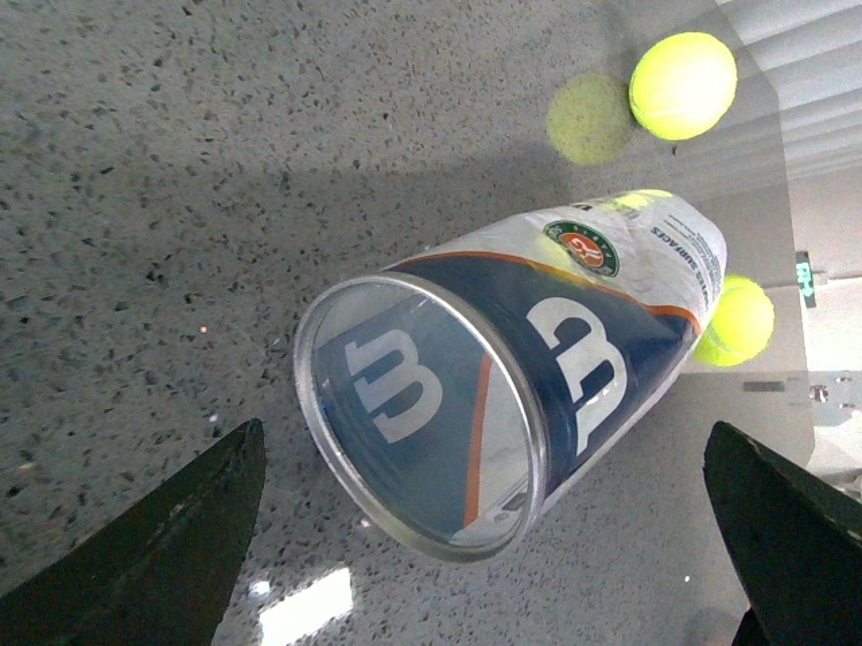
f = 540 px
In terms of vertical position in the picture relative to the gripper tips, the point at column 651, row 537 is further down.
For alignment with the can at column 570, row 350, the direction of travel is right.
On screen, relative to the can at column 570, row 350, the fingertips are lower.
